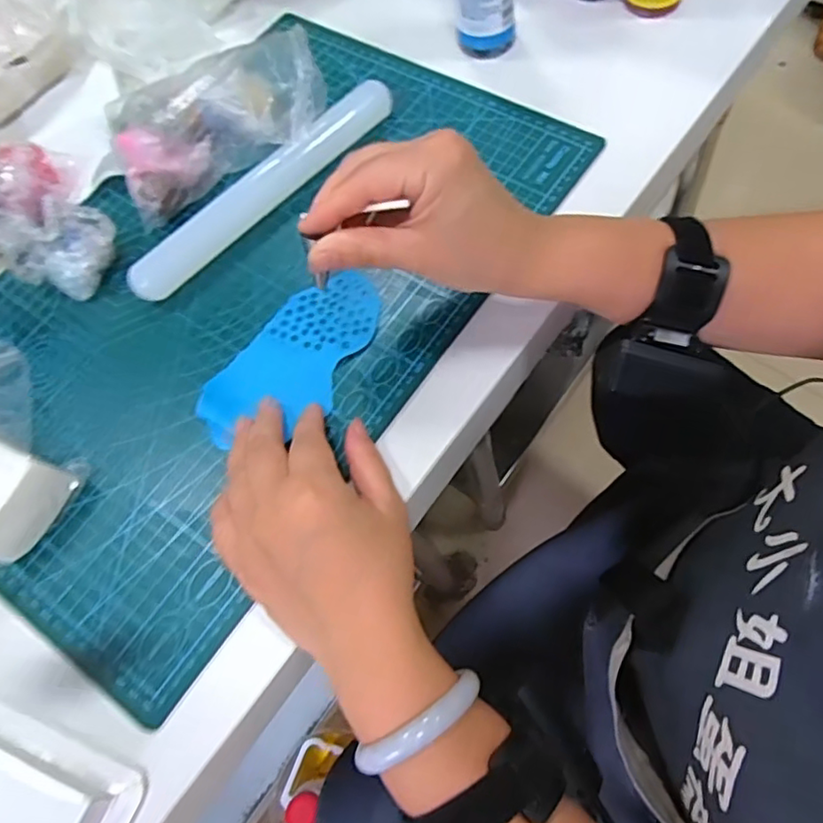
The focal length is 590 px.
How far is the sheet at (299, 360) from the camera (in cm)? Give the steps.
Edges: (374, 285), (216, 447)
True size ≈ 13.7 cm
Size in pixels = √((374 - 216)² + (447 - 285)²) = 226 px
Distance = focal length × true size / size in pixels = 590 × 13.7 / 226 = 35.8 cm
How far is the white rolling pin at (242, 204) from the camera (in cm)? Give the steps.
Edges: (134, 293), (387, 89)
True size ≈ 22.4 cm
Size in pixels = √((387 - 134)² + (293 - 89)²) = 325 px
Distance = focal length × true size / size in pixels = 590 × 22.4 / 325 = 40.7 cm
